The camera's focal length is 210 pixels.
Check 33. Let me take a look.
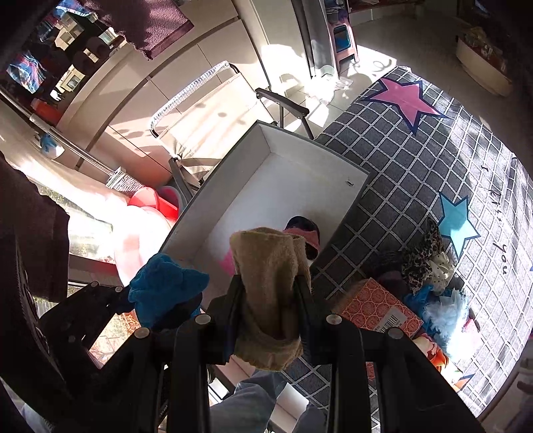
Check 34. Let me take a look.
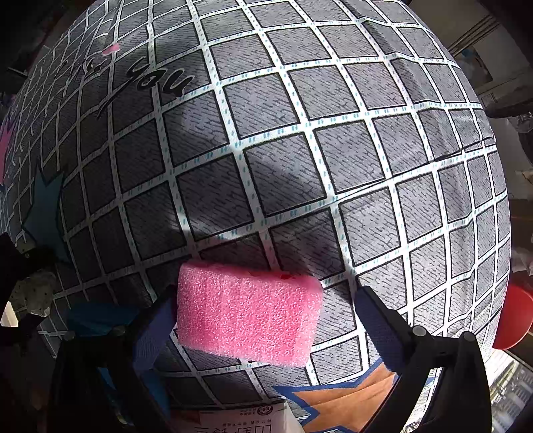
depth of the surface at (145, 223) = 11.1 centimeters
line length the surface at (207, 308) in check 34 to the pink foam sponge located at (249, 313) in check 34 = 2.0 centimeters
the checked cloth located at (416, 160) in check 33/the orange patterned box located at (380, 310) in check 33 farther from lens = the checked cloth
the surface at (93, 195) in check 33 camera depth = 72.3 centimeters
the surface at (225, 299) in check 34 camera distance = 9.0 centimeters
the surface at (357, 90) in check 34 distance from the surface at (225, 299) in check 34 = 14.5 centimeters
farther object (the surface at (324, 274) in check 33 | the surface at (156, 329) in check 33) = the surface at (324, 274) in check 33
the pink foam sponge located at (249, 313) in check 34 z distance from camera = 9.0 centimeters
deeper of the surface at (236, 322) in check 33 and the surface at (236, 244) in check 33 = the surface at (236, 244) in check 33
